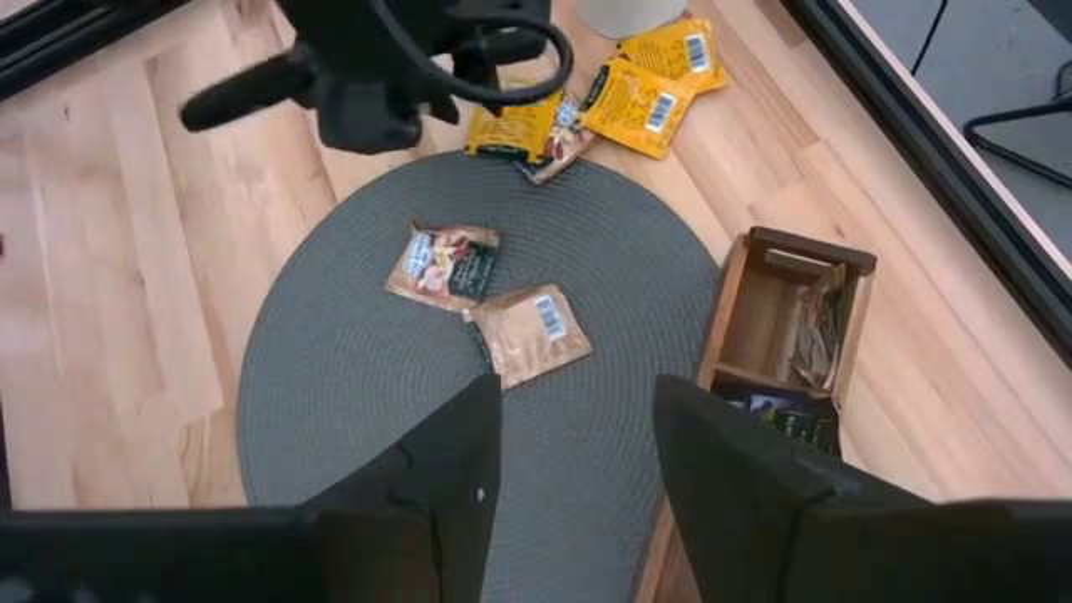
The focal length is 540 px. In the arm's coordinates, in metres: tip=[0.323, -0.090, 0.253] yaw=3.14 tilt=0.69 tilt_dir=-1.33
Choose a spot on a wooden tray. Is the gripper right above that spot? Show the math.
Wooden tray: pixel (788, 342)
Spot straight below the gripper: (627, 449)
Offset right in the picture: about 0.105 m
Offset up in the picture: about 0.065 m
Picture right, in the arm's axes = (cos(yaw), sin(yaw)) = (cos(3.14), sin(3.14)) = (-1.000, 0.002)
Picture up, in the arm's axes = (-sin(yaw), cos(yaw)) = (-0.002, -1.000)
Move = offset right * picture right + offset up * picture up = 0.105 * (-1.000, 0.002) + 0.065 * (-0.002, -1.000) = (-0.105, -0.065) m
Target = tip + move = (0.323, -0.090) + (-0.105, -0.065) = (0.218, -0.155) m
Distance to move = sqrt((-0.105)^2 + (-0.065)^2) = 0.123 m
Lined up (within 0.02 m)? 0.123 >= 0.02, so no
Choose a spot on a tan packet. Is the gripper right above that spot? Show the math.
Tan packet: pixel (531, 332)
Spot straight below the gripper: (627, 449)
Offset right in the picture: about -0.061 m
Offset up in the picture: about 0.078 m
Picture right, in the arm's axes = (cos(yaw), sin(yaw)) = (cos(3.14), sin(3.14)) = (-1.000, 0.002)
Picture up, in the arm's axes = (-sin(yaw), cos(yaw)) = (-0.002, -1.000)
Move = offset right * picture right + offset up * picture up = -0.061 * (-1.000, 0.002) + 0.078 * (-0.002, -1.000) = (0.061, -0.078) m
Target = tip + move = (0.323, -0.090) + (0.061, -0.078) = (0.384, -0.168) m
Distance to move = sqrt(0.061^2 + (-0.078)^2) = 0.099 m
Lined up (within 0.02 m)? 0.099 >= 0.02, so no
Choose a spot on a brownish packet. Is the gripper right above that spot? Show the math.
Brownish packet: pixel (823, 342)
Spot straight below the gripper: (627, 449)
Offset right in the picture: about 0.113 m
Offset up in the picture: about 0.055 m
Picture right, in the arm's axes = (cos(yaw), sin(yaw)) = (cos(3.14), sin(3.14)) = (-1.000, 0.002)
Picture up, in the arm's axes = (-sin(yaw), cos(yaw)) = (-0.002, -1.000)
Move = offset right * picture right + offset up * picture up = 0.113 * (-1.000, 0.002) + 0.055 * (-0.002, -1.000) = (-0.113, -0.055) m
Target = tip + move = (0.323, -0.090) + (-0.113, -0.055) = (0.210, -0.145) m
Distance to move = sqrt((-0.113)^2 + (-0.055)^2) = 0.126 m
Lined up (within 0.02 m)? 0.126 >= 0.02, so no
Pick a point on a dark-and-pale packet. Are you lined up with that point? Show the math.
Dark-and-pale packet: pixel (446, 265)
Spot straight below the gripper: (627, 449)
Offset right in the picture: about -0.126 m
Offset up in the picture: about 0.134 m
Picture right, in the arm's axes = (cos(yaw), sin(yaw)) = (cos(3.14), sin(3.14)) = (-1.000, 0.002)
Picture up, in the arm's axes = (-sin(yaw), cos(yaw)) = (-0.002, -1.000)
Move = offset right * picture right + offset up * picture up = -0.126 * (-1.000, 0.002) + 0.134 * (-0.002, -1.000) = (0.126, -0.134) m
Target = tip + move = (0.323, -0.090) + (0.126, -0.134) = (0.449, -0.224) m
Distance to move = sqrt(0.126^2 + (-0.134)^2) = 0.184 m
Lined up (within 0.02 m)? 0.184 >= 0.02, so no
